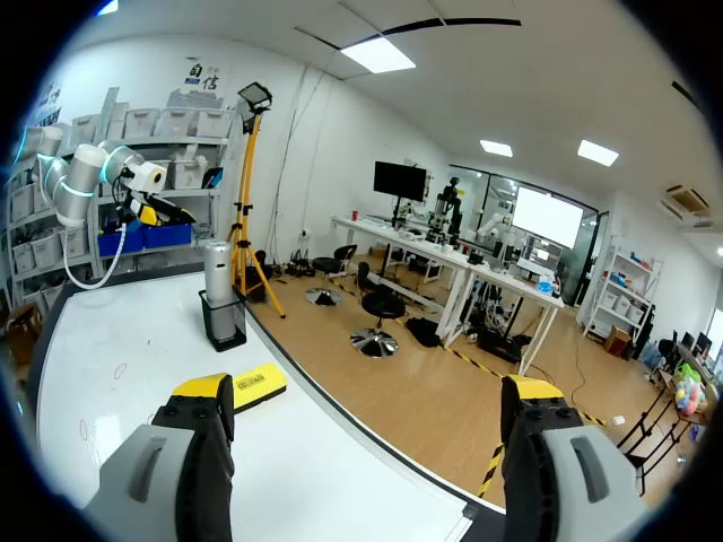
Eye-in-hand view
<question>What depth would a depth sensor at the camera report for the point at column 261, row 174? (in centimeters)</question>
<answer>~227 centimetres.</answer>
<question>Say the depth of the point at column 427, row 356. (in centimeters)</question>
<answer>~177 centimetres.</answer>
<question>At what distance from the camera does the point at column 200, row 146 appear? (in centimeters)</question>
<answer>~148 centimetres.</answer>
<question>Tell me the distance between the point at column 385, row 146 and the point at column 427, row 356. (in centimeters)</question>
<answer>~332 centimetres.</answer>
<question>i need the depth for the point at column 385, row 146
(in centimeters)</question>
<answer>~355 centimetres.</answer>
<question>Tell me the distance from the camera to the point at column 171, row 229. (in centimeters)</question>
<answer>~131 centimetres.</answer>
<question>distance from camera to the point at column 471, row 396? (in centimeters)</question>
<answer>~137 centimetres.</answer>
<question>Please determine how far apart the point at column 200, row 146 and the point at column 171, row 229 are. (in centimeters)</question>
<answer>~82 centimetres.</answer>
